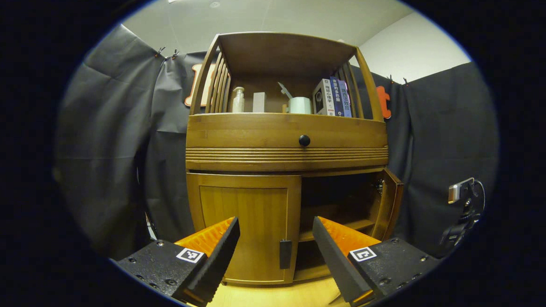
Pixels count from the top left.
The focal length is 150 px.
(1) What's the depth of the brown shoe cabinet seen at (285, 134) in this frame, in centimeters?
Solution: Approximately 32.6 centimeters.
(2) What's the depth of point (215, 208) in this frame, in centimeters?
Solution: Approximately 31.9 centimeters.
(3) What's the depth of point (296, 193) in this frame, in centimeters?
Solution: Approximately 33.1 centimeters.
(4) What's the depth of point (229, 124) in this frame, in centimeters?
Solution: Approximately 31.5 centimeters.
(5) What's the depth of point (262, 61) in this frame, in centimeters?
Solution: Approximately 57.5 centimeters.
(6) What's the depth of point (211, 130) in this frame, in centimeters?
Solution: Approximately 31.2 centimeters.
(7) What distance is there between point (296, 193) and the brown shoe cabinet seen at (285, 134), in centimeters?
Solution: Approximately 15.3 centimeters.
